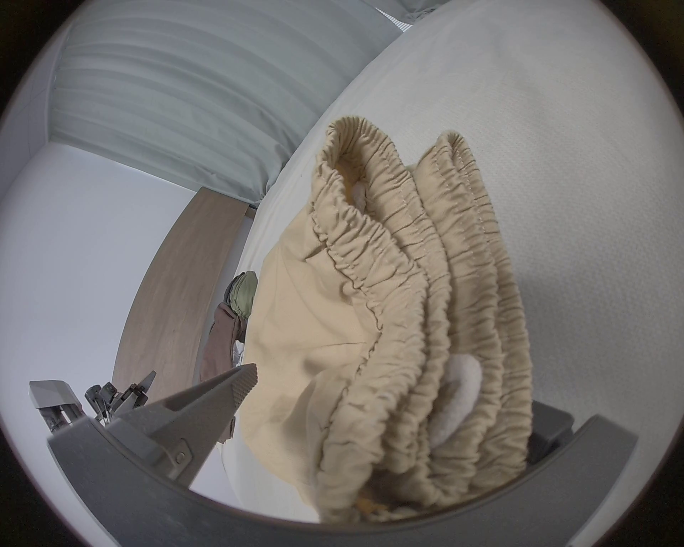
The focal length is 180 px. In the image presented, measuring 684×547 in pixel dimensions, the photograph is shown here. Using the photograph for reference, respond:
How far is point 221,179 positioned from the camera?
107.8 centimetres

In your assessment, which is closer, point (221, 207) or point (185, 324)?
point (185, 324)

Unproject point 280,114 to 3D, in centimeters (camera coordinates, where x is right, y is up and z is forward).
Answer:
(-33.6, 88.8, 79.9)

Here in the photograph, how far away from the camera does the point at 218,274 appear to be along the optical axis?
0.93 m

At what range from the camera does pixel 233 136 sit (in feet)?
2.79

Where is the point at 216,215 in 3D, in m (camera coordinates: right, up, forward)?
(-0.835, 0.394, 1.062)

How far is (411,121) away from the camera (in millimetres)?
137

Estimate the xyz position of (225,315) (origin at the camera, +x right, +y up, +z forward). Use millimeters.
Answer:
(-315, -112, 448)

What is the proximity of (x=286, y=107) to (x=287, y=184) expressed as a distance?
64.9 centimetres

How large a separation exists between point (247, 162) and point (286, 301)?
50.10 inches

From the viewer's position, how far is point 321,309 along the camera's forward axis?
0.353 ft

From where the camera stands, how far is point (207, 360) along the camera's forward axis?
38.9 centimetres

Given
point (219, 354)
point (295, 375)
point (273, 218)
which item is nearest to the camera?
point (295, 375)

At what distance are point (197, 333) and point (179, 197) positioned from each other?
98.3cm

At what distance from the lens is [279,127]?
87.1 centimetres

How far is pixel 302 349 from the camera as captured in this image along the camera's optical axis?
115 mm

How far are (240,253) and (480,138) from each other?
1231 millimetres

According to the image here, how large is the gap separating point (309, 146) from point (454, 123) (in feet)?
2.03

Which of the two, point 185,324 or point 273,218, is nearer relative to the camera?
point 273,218

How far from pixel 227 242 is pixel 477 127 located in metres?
1.26

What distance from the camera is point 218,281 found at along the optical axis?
0.91 m

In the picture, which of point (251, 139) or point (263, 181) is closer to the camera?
point (251, 139)

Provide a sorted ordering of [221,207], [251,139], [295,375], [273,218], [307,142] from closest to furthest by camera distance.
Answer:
[295,375], [273,218], [307,142], [251,139], [221,207]
